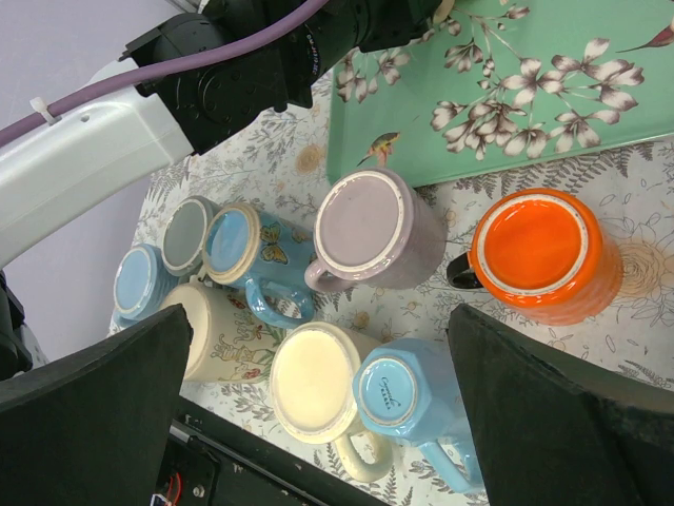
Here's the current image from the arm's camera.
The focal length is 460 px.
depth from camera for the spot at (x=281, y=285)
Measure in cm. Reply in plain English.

About 46.3 centimetres.

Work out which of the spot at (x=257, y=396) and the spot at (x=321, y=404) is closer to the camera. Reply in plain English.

The spot at (x=321, y=404), it seems.

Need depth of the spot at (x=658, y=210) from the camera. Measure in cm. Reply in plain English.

Somewhere near 34.1 centimetres.

